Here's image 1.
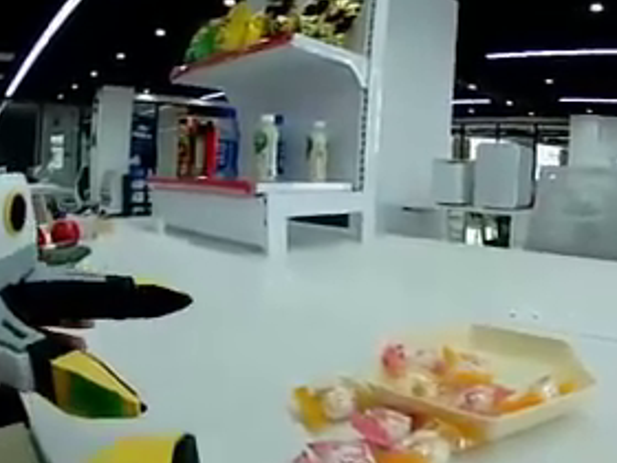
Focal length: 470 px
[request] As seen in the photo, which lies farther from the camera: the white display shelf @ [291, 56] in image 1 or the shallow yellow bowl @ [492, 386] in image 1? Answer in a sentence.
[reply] It's the white display shelf.
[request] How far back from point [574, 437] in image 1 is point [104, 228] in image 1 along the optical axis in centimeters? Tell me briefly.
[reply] by 112 cm
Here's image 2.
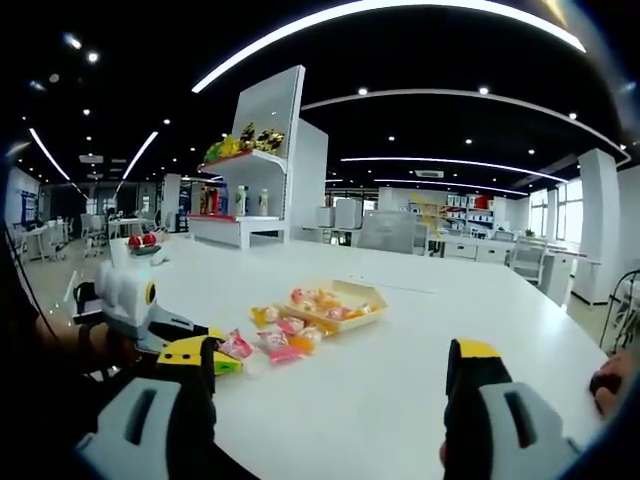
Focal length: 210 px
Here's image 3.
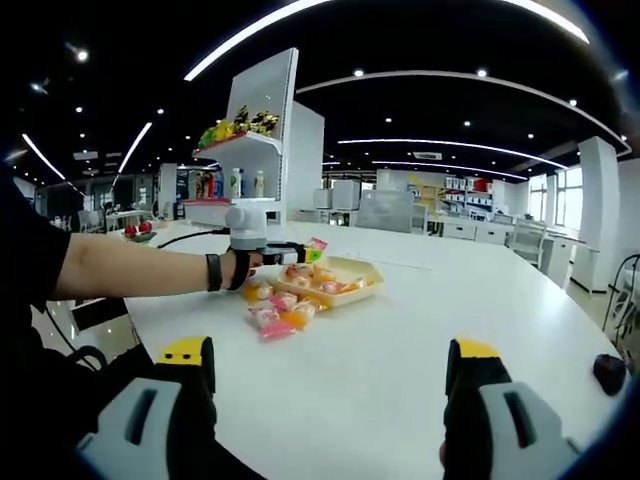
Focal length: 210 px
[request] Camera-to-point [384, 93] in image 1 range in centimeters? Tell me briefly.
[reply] Approximately 311 cm.
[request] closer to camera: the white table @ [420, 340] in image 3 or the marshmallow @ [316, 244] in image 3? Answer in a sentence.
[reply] It looks like the white table is nearer.
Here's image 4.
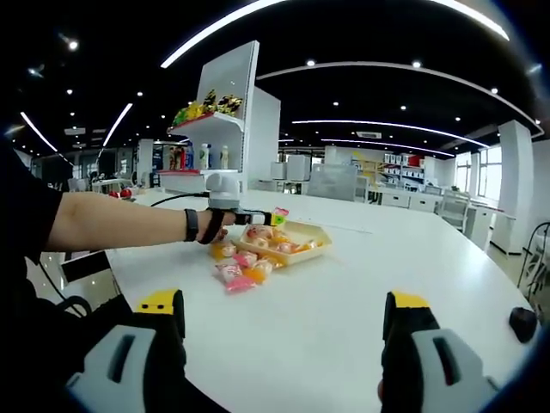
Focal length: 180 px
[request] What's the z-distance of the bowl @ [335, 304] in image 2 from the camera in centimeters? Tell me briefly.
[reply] Close to 40 cm.
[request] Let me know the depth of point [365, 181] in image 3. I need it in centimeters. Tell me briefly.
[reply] Looks like 537 cm.
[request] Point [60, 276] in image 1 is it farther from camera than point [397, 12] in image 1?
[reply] No.
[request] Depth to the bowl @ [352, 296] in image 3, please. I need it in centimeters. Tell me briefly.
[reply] Looks like 33 cm.
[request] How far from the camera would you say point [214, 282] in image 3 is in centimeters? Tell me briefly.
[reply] Maybe 30 cm.
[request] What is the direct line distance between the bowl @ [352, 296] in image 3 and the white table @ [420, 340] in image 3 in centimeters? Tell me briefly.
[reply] 13 cm
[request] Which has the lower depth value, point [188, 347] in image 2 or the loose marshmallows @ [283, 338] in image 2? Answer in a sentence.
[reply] The nearer one is point [188, 347] in image 2.
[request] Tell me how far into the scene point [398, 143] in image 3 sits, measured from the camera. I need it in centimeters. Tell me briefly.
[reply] Close to 498 cm.
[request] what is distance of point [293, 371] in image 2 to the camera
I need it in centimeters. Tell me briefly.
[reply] 23 cm.
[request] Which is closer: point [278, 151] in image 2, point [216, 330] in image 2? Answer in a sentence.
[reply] Point [216, 330] in image 2 is the nearer one.
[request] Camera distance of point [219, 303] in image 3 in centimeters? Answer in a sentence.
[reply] Its depth is about 32 cm.
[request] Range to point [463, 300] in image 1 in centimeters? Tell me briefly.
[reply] Around 72 cm.
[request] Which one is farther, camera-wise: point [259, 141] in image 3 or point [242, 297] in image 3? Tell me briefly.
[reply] Farther: point [259, 141] in image 3
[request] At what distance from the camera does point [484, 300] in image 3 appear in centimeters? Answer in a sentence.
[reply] It's roughly 34 cm from the lens.
